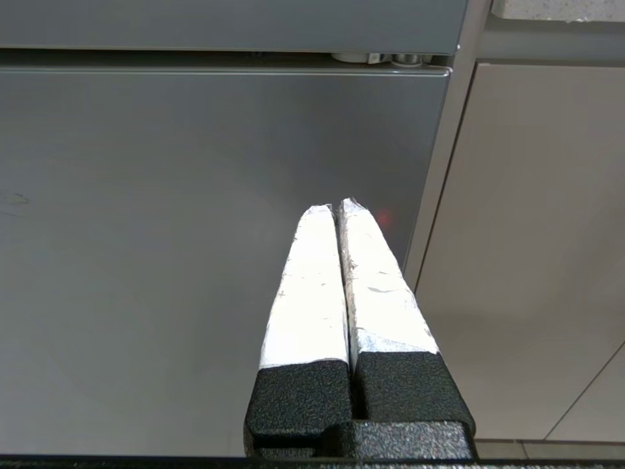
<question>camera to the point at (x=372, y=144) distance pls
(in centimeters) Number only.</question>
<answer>27.5</answer>
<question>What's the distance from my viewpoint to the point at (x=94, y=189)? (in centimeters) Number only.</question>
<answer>27.5</answer>
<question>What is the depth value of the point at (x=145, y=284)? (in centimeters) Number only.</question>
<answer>33.8</answer>
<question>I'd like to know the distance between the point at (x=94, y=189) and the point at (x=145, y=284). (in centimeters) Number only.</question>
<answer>9.5</answer>
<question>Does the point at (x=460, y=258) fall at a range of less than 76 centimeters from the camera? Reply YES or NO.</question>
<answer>YES</answer>
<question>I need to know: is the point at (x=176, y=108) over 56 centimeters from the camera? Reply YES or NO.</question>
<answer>NO</answer>
